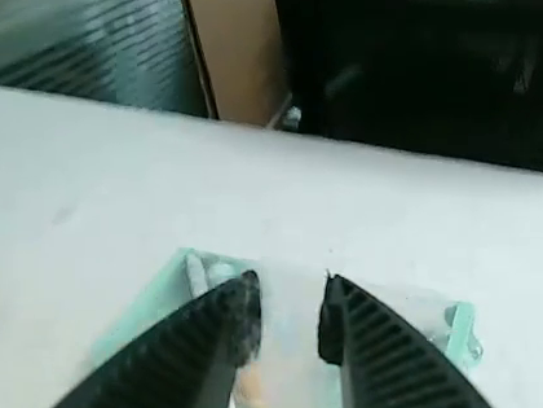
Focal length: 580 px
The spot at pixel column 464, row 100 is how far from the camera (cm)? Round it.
67 cm
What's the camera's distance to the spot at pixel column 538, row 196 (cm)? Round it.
50 cm
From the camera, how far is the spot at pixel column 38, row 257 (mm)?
461 mm
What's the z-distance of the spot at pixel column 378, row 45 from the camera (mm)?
660 mm
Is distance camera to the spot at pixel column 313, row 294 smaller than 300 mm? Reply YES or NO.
NO
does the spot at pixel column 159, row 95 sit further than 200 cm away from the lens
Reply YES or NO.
NO
